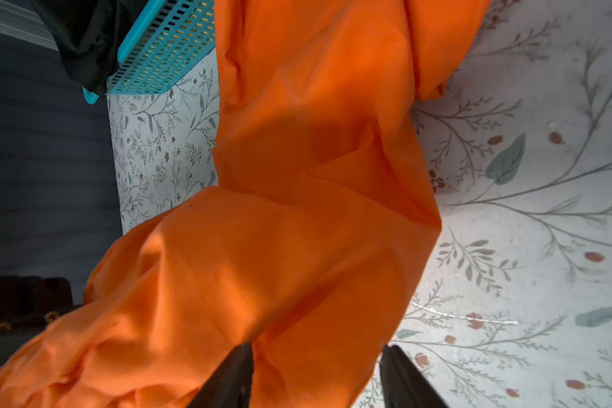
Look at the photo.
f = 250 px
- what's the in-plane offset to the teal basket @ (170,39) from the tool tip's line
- 0.183 m to the left; 0.133 m up
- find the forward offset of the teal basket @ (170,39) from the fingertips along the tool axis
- 0.294 m
